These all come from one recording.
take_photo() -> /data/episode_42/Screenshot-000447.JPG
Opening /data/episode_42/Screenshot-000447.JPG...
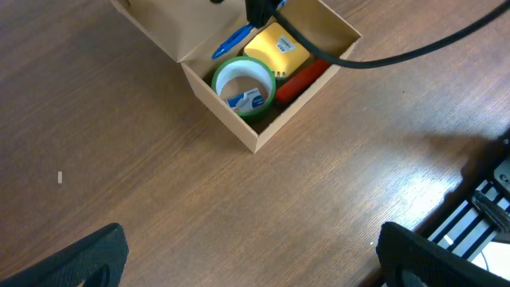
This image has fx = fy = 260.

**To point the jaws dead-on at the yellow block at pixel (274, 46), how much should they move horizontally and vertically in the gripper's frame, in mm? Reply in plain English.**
Move the gripper 29 millimeters right and 31 millimeters up.

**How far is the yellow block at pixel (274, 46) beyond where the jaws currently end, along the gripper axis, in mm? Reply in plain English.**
That'd be 362 millimeters.

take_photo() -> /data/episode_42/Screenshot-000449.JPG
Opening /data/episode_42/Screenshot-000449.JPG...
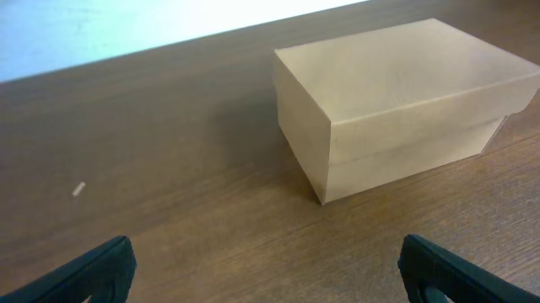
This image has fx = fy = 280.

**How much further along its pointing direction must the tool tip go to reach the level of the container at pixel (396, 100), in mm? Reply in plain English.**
Approx. 132 millimeters.

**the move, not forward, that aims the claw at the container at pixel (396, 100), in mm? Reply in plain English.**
Needs 96 millimeters right and 16 millimeters up to point at the container at pixel (396, 100).

